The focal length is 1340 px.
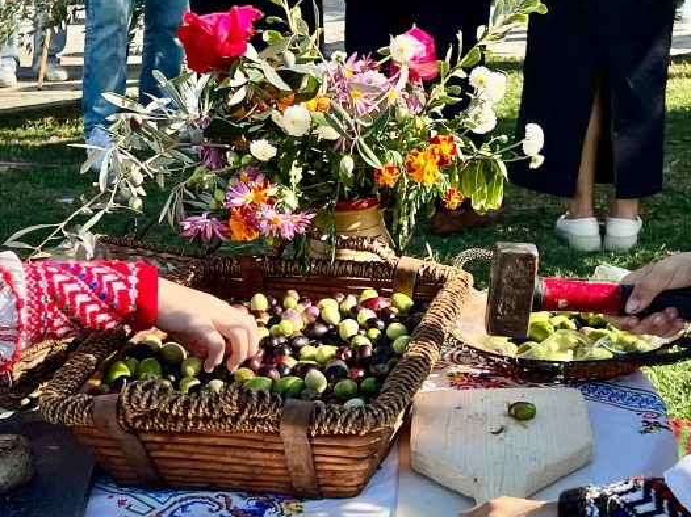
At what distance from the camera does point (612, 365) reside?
2.22m

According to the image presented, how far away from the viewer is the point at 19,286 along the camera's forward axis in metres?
1.90

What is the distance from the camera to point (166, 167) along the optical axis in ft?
8.01

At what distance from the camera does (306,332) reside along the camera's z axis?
2.07 m

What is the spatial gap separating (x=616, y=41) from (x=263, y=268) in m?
2.80

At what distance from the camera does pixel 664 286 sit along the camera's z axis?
83.3 inches

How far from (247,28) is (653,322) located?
0.86 metres

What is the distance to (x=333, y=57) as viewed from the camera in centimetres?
238

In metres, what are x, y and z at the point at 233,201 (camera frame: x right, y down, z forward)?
(-0.19, -0.10, 2.30)

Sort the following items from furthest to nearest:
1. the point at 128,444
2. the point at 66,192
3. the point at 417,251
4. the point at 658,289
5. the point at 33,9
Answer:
1. the point at 33,9
2. the point at 66,192
3. the point at 417,251
4. the point at 658,289
5. the point at 128,444

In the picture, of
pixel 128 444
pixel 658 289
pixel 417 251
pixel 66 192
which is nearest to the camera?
pixel 128 444

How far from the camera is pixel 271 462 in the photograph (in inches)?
69.8

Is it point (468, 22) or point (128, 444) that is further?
point (468, 22)

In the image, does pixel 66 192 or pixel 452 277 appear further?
pixel 66 192

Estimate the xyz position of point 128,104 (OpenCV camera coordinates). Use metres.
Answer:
(-0.41, -0.29, 2.50)

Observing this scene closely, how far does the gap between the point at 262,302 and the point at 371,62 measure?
0.53m

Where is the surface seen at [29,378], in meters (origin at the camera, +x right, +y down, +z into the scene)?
(-0.50, 0.19, 2.13)

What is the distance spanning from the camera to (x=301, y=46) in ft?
7.73

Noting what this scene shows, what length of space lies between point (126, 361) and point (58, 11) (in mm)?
5484

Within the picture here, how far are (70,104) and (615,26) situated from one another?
3.54 meters

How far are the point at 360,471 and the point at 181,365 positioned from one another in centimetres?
35

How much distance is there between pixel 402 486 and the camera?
1.86m

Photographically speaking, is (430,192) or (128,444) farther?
(430,192)
